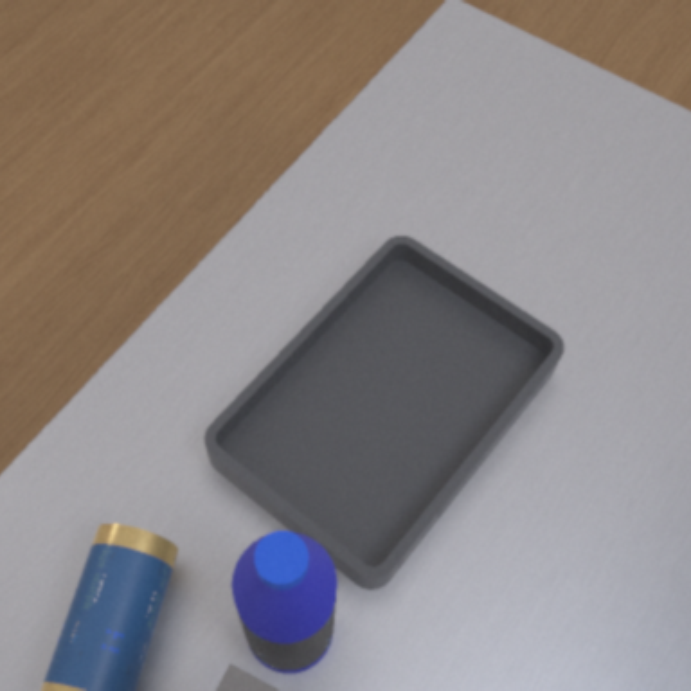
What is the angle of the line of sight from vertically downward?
29 deg.

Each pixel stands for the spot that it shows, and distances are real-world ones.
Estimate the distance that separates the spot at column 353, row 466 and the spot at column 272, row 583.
23 cm.

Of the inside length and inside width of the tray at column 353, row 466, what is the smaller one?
16 cm.

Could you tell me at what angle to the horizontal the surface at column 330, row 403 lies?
0 deg.

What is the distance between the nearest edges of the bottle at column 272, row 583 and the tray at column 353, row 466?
2 cm.

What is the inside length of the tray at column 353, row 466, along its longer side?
24 cm.

